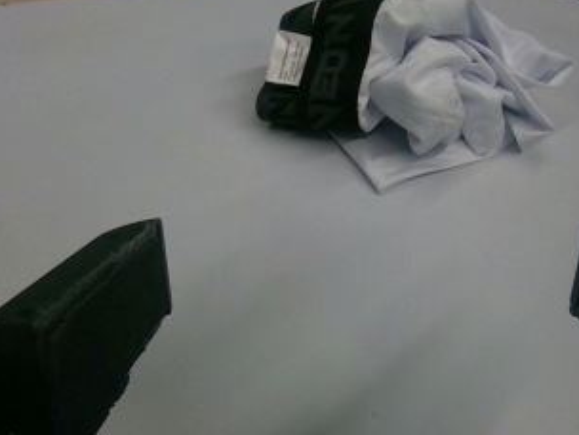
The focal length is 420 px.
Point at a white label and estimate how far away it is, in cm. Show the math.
Position in the image: (292, 44)
Edges: (283, 82), (294, 32)
Apparent size = sqrt((294 - 283)^2 + (82 - 32)^2) = 51 px
Real size ≈ 2.9 cm
Distance from the camera = focal length * real size / apparent size = 420 * 2.9 / 51 = 23.9 cm
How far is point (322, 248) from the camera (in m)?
0.199
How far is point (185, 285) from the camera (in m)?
0.175
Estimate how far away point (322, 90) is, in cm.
22.1
